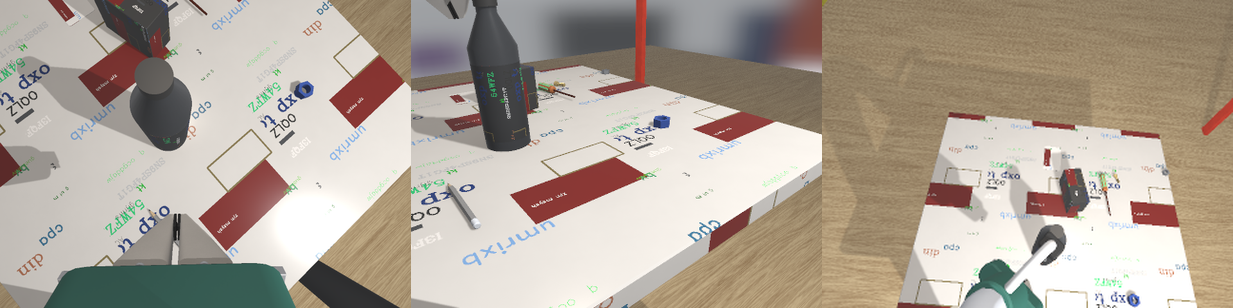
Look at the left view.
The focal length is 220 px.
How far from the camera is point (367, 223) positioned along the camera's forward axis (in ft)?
4.144

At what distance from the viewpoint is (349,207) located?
1.285ft

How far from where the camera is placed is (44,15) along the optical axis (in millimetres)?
367

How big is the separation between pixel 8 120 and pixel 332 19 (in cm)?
60.3

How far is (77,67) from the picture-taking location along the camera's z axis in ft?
1.193

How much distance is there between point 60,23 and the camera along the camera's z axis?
36.8cm

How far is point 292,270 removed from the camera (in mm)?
368

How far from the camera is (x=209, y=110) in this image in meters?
0.382

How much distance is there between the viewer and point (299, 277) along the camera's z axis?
0.368 meters

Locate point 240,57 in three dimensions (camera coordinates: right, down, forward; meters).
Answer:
(0.063, -0.174, 0.400)

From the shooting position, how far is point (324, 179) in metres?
0.392

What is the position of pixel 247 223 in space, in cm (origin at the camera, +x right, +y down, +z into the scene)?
(6.8, 11.4, 36.8)

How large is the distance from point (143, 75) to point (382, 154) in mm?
440

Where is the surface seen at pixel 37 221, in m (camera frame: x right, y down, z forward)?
(-0.264, 0.105, 0.329)

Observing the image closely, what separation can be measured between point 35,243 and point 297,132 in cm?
46.6

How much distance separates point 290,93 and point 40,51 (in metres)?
0.439
